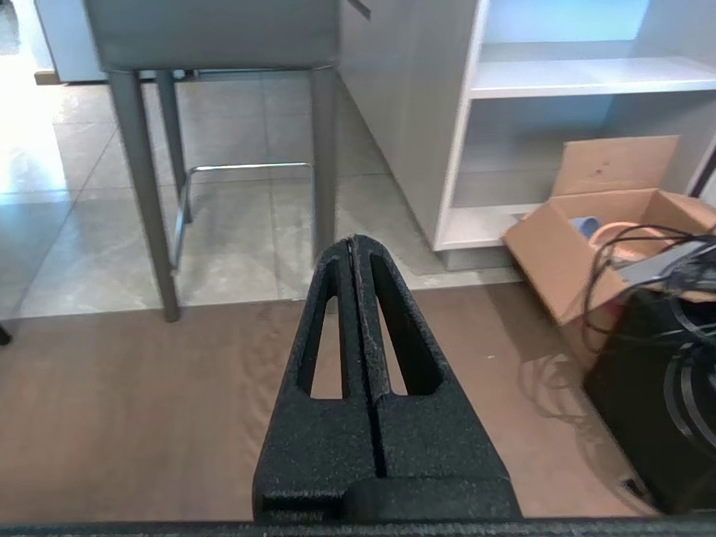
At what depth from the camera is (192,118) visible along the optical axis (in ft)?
6.476

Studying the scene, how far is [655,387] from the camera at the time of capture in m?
0.780

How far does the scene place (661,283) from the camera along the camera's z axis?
0.842 m

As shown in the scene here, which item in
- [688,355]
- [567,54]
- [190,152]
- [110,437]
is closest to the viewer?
[688,355]

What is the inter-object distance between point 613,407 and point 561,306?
0.195m

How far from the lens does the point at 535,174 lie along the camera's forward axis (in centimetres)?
141.2

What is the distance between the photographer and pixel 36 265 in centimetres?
116.0

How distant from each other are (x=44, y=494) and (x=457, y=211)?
1.044m

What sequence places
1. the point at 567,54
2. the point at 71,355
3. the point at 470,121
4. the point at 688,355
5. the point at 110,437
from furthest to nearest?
the point at 470,121 → the point at 567,54 → the point at 71,355 → the point at 110,437 → the point at 688,355

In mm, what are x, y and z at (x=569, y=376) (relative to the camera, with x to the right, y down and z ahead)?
(421, 216, 1000)

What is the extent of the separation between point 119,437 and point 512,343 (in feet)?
2.642

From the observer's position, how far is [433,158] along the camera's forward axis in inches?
42.99

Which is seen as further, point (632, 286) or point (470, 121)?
point (470, 121)

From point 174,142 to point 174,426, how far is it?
0.732 meters

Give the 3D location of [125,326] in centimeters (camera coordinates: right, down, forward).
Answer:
(-52.0, 12.8, 102.0)

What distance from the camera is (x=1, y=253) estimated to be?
1194 mm

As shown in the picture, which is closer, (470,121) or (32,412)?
(32,412)

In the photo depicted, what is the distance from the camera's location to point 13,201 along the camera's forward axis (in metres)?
1.397

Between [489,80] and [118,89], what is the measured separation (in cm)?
68.0

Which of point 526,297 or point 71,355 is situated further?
point 526,297

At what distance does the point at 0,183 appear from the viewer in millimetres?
1484

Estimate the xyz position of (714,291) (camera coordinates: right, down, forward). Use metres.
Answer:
(0.520, 0.034, 0.750)

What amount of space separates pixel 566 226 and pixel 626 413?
0.372 metres
